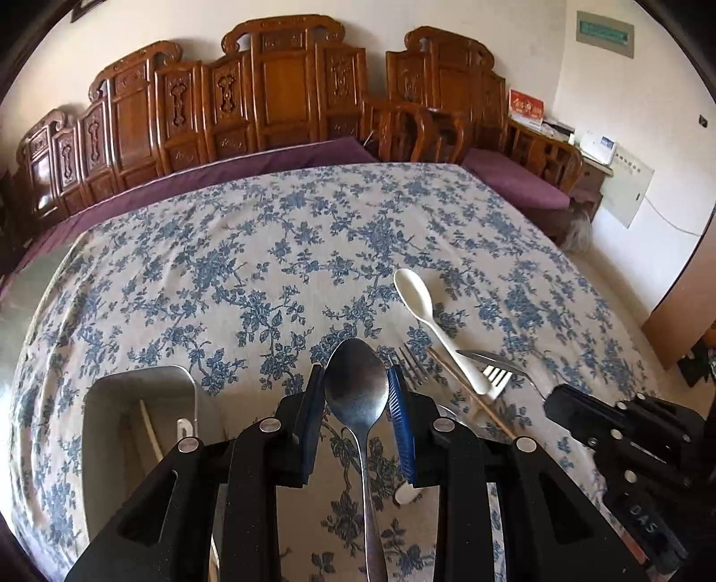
Let me know whether the white fork at column 497, row 377 is farther from the camera than 0.12 m. (yes/no)
yes
Between the wooden chopstick at column 471, row 392 and the white spoon at column 430, row 323, which is at greater depth? Answer in a sentence.
The white spoon is farther.
What distance separates the spot at pixel column 162, row 324 from the camera in metres? Answer in a sentence.
I'd estimate 0.254 m.
What is the depth value of the floral-clothed table at column 269, row 269 in metres? Answer in a sentence.
It's 0.318 m away.
Does the gap between the lens and the grey container at column 134, row 394 exceed 0.28 m? (yes/no)
no
Please tell me the depth of the metal fork at column 410, row 363 as seen from the camera. Use metres. Tell me briefly.
Around 0.243 m.
